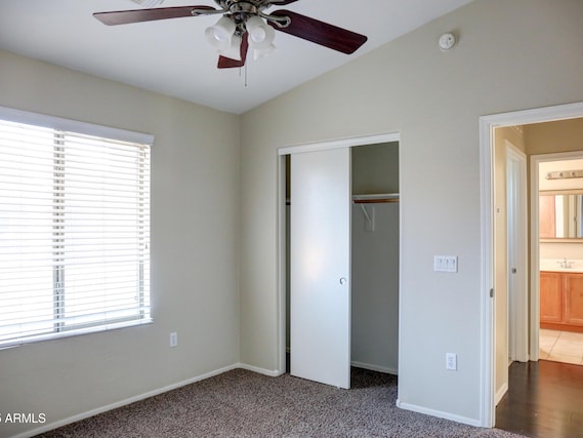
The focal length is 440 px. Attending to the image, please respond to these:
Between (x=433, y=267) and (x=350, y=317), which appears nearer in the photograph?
(x=433, y=267)

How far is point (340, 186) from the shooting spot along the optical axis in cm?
375

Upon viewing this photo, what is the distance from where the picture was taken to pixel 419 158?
129 inches

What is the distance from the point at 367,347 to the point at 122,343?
2.22 metres

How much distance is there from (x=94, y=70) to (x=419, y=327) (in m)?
3.01

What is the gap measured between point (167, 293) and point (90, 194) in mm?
1035

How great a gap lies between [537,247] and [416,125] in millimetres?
2240

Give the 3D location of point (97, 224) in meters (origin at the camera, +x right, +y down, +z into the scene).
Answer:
(-1.43, 0.04, 3.31)

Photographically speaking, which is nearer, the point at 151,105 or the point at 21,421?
the point at 21,421

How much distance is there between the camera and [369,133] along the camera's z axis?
3538 mm

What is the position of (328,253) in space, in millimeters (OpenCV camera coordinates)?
(321, 302, 3836)

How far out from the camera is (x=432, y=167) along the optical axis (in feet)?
10.5

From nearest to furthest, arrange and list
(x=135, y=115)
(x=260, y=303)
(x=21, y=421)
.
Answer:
(x=21, y=421)
(x=135, y=115)
(x=260, y=303)

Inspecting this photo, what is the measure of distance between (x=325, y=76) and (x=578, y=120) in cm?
256

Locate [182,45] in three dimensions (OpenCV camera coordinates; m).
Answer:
(-0.73, -1.17, 3.02)

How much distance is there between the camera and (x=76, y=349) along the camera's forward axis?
3159 mm

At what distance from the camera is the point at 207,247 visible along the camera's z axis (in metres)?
4.09

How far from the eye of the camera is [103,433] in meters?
2.95

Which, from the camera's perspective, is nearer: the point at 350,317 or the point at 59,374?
the point at 59,374

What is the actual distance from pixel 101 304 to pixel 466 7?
3.36 meters

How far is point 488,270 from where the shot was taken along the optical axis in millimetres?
2973

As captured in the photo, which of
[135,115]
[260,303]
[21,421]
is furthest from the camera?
[260,303]

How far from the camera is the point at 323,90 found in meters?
3.80
